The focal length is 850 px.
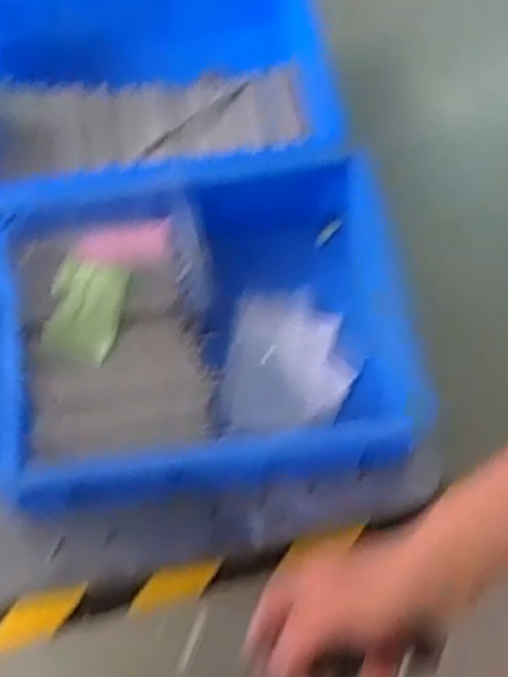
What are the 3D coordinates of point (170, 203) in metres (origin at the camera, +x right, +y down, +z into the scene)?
(-0.082, -0.133, 0.831)

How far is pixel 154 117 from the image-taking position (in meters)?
0.955

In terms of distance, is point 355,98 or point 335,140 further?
point 355,98

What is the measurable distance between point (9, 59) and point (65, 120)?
97 mm

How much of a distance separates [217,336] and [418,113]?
3.408ft

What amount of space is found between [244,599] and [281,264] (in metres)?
0.359

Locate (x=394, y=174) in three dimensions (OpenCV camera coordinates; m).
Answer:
(0.299, -0.351, 1.838)

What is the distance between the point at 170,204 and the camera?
832 mm

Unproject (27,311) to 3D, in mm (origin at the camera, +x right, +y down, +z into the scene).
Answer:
(-218, -26, 811)

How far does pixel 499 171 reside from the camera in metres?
1.831

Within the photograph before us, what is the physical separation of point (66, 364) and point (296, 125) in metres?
0.352

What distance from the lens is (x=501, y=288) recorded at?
2106 mm

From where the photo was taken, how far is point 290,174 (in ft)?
2.732

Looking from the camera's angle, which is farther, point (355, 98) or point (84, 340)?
point (355, 98)

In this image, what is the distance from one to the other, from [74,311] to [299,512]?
0.947 ft

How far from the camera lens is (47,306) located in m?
0.819

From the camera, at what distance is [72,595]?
2.723ft

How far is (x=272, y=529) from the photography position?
811 millimetres

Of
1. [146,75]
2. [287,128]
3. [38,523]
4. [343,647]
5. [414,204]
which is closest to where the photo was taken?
[343,647]

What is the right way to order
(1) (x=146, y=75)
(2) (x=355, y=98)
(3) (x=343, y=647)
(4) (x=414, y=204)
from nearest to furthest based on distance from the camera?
(3) (x=343, y=647), (1) (x=146, y=75), (2) (x=355, y=98), (4) (x=414, y=204)

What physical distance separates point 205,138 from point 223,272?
0.153 meters

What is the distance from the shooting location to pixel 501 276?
2067 millimetres

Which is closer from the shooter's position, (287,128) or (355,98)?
(287,128)
